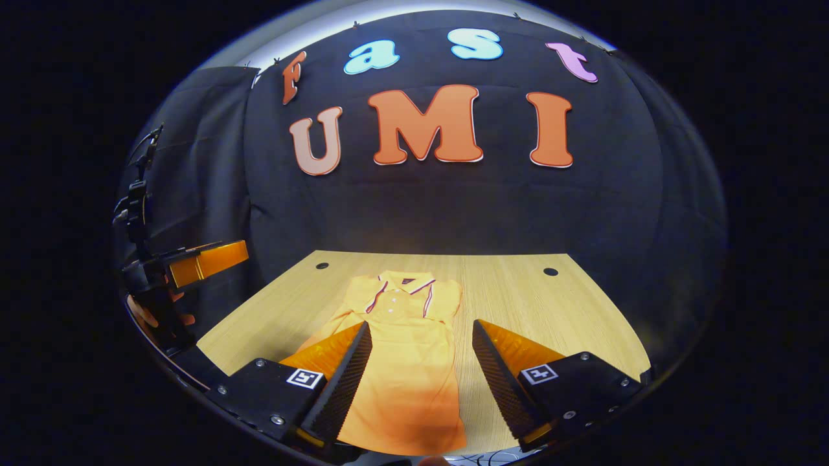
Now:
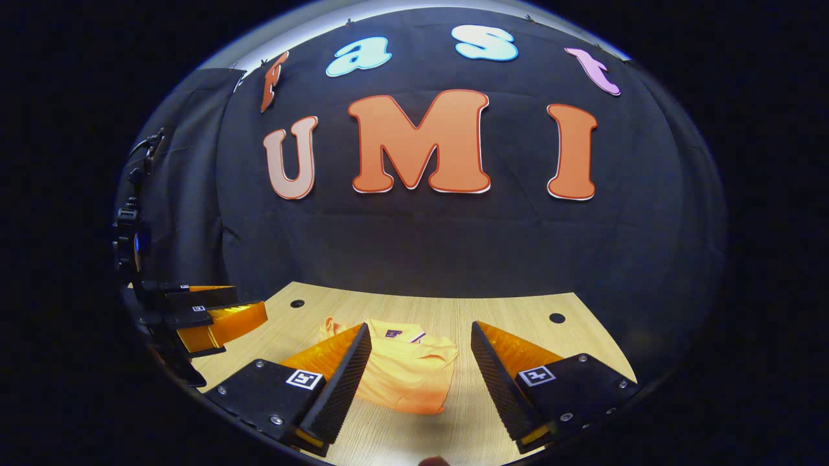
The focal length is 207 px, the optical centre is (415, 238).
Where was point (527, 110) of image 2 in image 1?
[510, 98]
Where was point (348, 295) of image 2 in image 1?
[367, 256]
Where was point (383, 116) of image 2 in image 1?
[397, 106]
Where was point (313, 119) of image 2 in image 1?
[338, 109]
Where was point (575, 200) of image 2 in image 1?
[556, 168]
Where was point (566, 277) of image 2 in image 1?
[555, 232]
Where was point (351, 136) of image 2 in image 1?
[371, 122]
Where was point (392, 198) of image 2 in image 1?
[406, 168]
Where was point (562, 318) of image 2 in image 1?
[555, 272]
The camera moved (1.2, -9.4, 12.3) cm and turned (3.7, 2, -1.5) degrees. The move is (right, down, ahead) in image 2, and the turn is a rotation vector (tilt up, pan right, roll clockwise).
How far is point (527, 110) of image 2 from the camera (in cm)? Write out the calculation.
Same point in image 1: (510, 98)
Lens distortion: too large to triangulate
Depth by eye: about 34.6 cm
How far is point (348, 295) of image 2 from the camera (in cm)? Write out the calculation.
Same point in image 1: (367, 256)
Lens distortion: too large to triangulate
Depth by eye: about 64.7 cm
